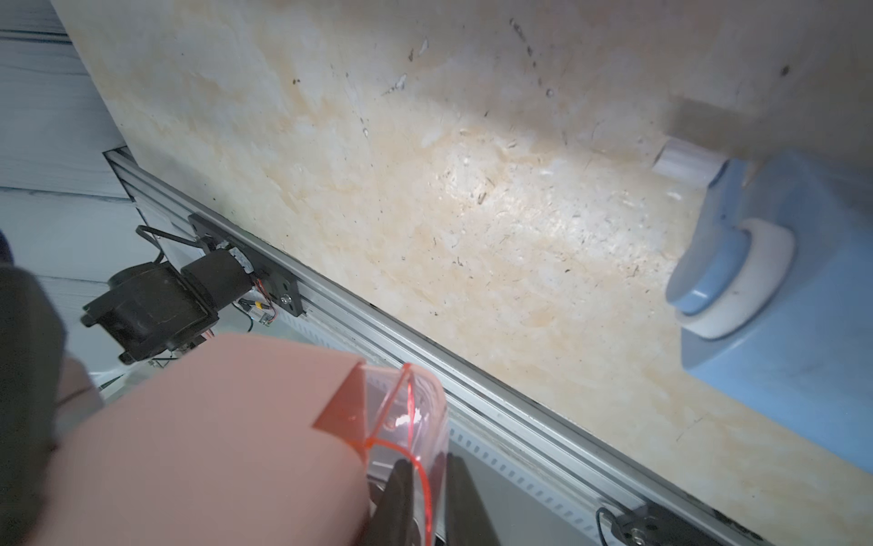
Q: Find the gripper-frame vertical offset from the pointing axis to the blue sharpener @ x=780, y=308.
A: 0.050 metres up
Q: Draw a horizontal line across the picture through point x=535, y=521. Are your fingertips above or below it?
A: above
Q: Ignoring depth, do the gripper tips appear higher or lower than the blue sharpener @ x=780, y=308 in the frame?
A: lower
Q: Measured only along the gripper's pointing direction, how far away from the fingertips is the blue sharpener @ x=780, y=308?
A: about 0.006 metres
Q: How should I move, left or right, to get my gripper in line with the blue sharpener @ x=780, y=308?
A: right
